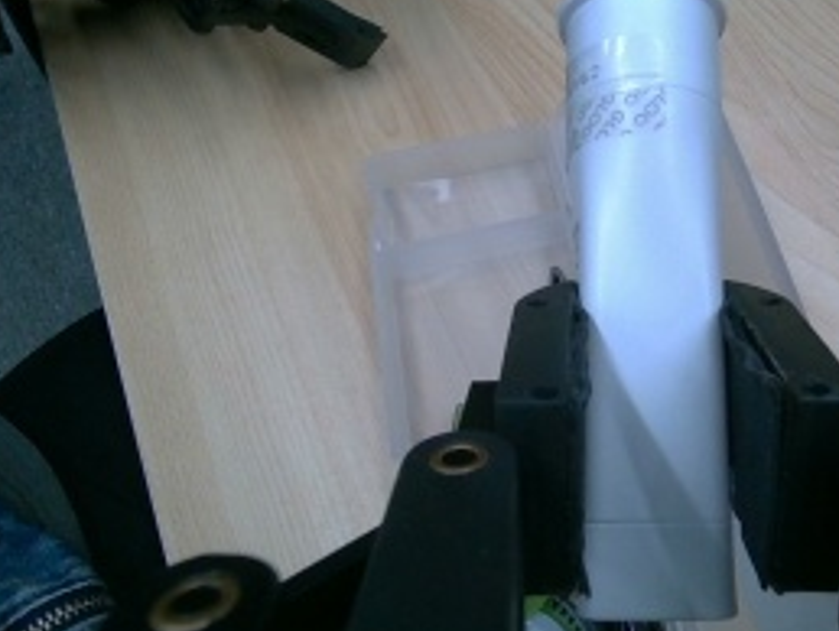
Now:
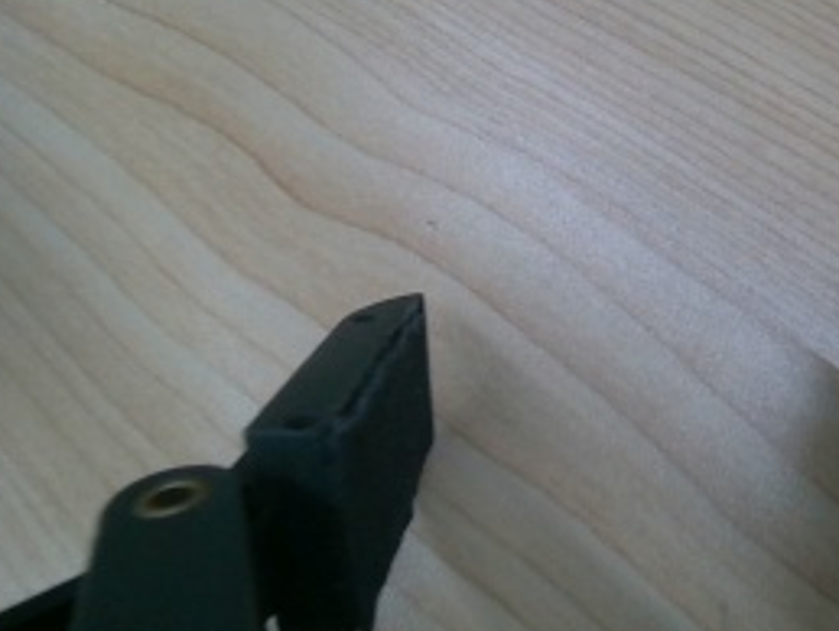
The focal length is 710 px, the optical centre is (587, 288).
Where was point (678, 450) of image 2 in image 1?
out of view
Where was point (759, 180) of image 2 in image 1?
out of view
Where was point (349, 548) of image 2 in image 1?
on the gripper
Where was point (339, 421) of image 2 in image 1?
on the gripper
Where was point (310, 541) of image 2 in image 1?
on the gripper
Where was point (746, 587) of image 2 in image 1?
out of view
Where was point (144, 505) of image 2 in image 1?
on the gripper
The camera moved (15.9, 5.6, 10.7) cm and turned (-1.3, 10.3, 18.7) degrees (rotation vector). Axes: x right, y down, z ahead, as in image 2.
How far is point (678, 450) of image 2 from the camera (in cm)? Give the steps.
Match in image 1: out of view, so can't triangulate
Depth ≈ 10.5 cm
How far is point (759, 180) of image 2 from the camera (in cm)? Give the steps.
Match in image 1: out of view, so can't triangulate
Depth ≈ 12.4 cm
